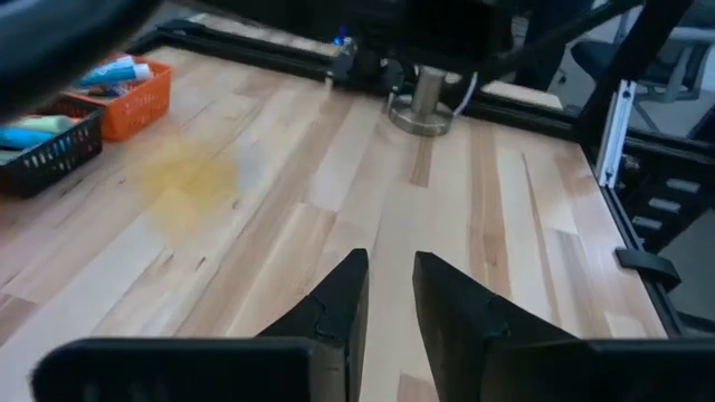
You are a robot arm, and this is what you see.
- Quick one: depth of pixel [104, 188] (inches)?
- Roughly 14.0 in.
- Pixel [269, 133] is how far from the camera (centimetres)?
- I'd estimate 47.1 cm.
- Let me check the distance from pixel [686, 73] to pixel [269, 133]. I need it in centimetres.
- Roughly 248.1 cm.
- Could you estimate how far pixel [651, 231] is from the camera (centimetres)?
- 62.4 cm or so.
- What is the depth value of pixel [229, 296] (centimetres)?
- The camera is 28.9 cm from pixel [229, 296].
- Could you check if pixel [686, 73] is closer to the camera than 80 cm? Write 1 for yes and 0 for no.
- 0
